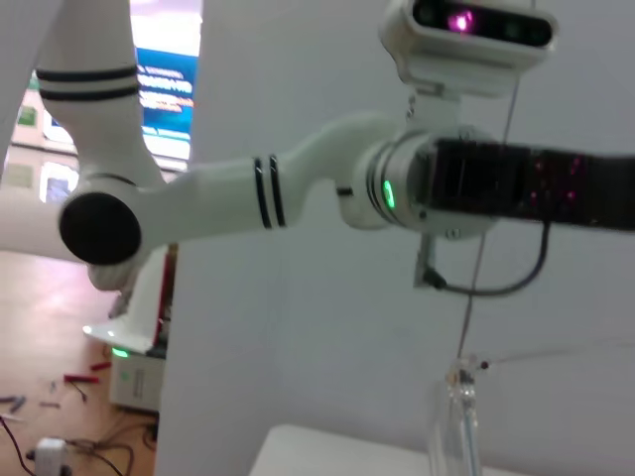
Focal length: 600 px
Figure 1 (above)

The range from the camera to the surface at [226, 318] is 77 centimeters.
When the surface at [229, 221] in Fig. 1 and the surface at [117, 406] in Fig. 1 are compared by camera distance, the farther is the surface at [117, 406] in Fig. 1.
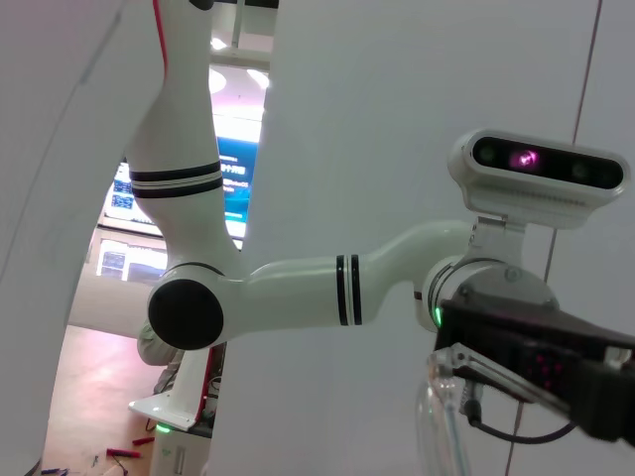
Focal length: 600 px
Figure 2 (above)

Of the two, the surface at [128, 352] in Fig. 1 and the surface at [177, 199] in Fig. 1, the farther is the surface at [128, 352] in Fig. 1.
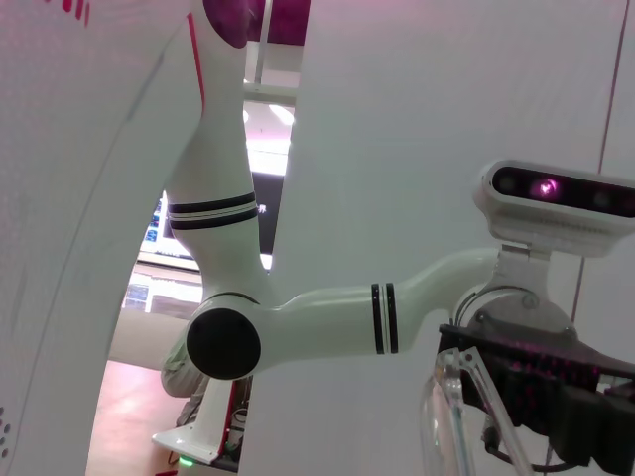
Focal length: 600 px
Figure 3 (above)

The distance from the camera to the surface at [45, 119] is 22 centimeters.
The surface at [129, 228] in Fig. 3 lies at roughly 30 centimeters from the camera.
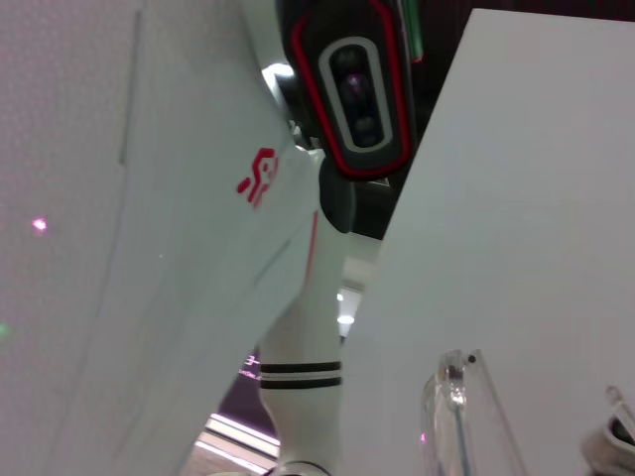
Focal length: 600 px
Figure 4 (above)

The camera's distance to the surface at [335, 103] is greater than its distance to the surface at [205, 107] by 5 centimeters.
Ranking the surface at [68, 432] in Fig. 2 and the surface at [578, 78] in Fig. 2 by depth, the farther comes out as the surface at [68, 432] in Fig. 2.
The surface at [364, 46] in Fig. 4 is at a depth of 24 centimeters.
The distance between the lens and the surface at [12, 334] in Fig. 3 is 23 centimeters.
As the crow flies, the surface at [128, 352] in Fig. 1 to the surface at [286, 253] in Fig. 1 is 153 centimeters.
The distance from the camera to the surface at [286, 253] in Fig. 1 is 75 centimeters.
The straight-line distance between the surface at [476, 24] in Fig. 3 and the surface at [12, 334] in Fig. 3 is 62 centimeters.
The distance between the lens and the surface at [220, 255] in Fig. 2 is 48 centimeters.
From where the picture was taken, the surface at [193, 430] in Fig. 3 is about 214 centimeters away.
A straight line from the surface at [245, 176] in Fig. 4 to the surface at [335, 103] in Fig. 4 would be 5 centimeters long.
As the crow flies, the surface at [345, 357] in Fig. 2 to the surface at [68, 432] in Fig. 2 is 209 centimeters.
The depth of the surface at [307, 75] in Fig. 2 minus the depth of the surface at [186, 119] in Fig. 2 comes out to 31 centimeters.
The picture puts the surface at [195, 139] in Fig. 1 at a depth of 72 centimeters.
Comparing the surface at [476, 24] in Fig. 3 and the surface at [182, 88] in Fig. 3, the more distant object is the surface at [476, 24] in Fig. 3.
